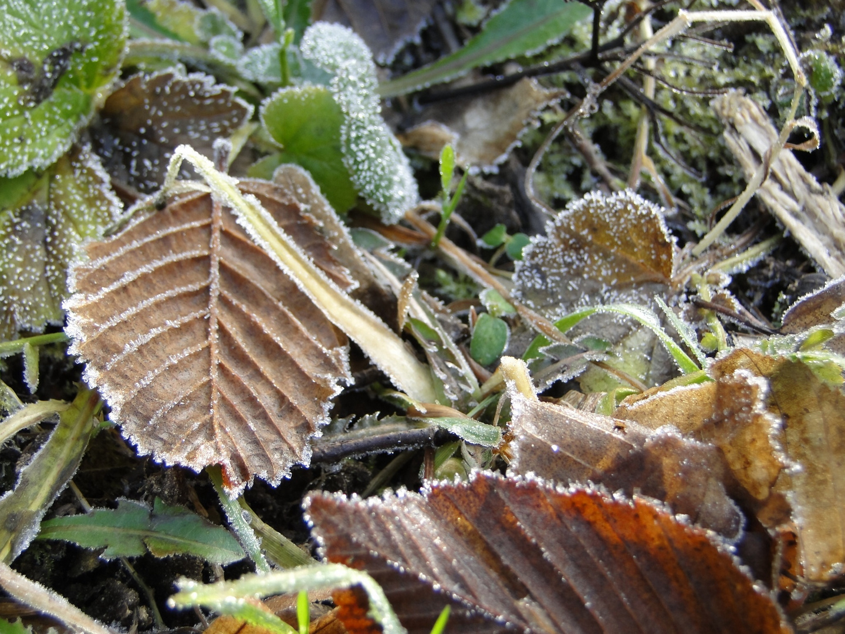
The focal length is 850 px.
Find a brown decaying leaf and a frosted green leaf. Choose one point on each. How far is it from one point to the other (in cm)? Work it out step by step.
Brown decaying leaf: at (209, 338), depth ≈ 12.5 cm
Frosted green leaf: at (144, 532), depth ≈ 11.8 cm
Offset in the image plane ≈ 2.8 cm
Depth offset = 12.5 - 11.8 = 0.7 cm
Total distance = √(offset in the image plane² + depth offset²) = √(2.8² + 0.7²) = 2.9 cm
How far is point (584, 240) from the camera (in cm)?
14.3
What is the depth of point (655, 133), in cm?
16.5
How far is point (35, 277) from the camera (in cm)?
14.0
